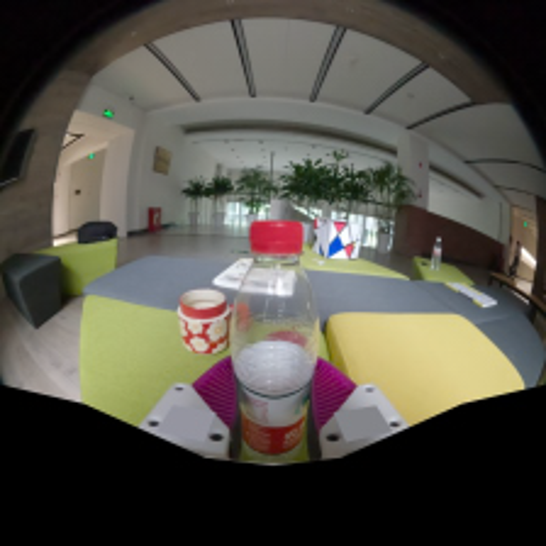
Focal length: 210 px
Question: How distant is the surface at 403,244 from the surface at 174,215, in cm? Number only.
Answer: 619.1

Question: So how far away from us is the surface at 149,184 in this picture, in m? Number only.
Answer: 4.203

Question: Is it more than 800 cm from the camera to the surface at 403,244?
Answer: nope

